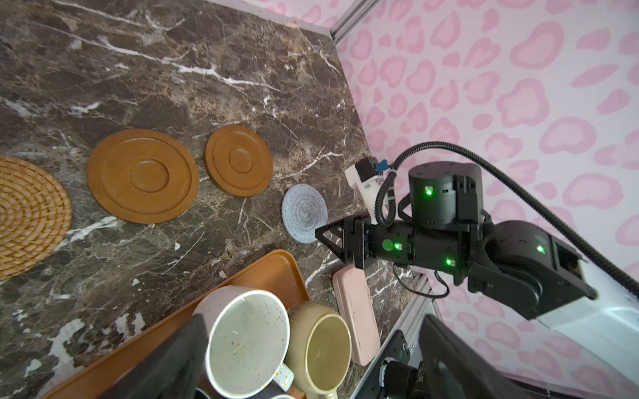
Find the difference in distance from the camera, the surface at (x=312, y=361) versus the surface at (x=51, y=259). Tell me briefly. Roughly 10.9 cm farther from the camera.
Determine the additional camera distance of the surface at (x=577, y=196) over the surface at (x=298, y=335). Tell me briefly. I'd say 16.1 cm.
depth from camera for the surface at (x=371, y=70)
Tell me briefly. Roughly 63.6 cm.
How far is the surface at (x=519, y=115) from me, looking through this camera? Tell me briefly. Depth: 46.4 cm.
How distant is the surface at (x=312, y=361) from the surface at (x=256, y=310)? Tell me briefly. Best guess: 12.1 cm.
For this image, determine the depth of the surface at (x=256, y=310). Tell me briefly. Around 28.1 cm.
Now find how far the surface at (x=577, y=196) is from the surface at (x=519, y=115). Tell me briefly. My estimate is 18.4 cm.
